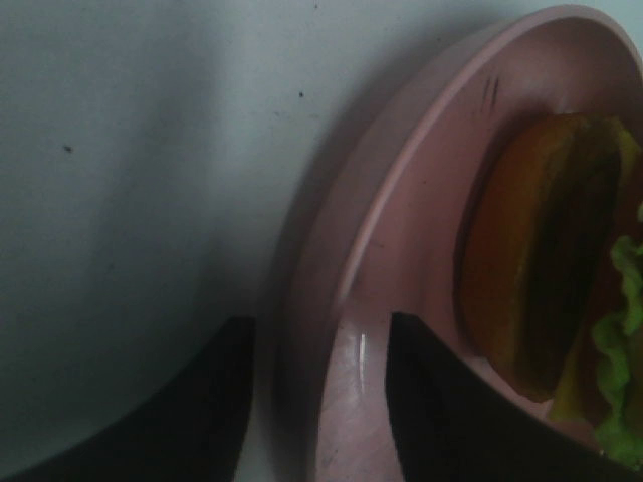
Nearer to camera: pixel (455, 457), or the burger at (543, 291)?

Pixel (455, 457)

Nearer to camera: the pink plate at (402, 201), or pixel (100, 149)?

Pixel (100, 149)

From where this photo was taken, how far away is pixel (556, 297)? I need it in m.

About 0.148 metres

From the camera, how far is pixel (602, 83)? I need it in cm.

About 18.4 centimetres

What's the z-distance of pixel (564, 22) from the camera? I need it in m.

About 0.150 metres

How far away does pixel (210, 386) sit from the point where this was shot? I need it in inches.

About 3.3 inches

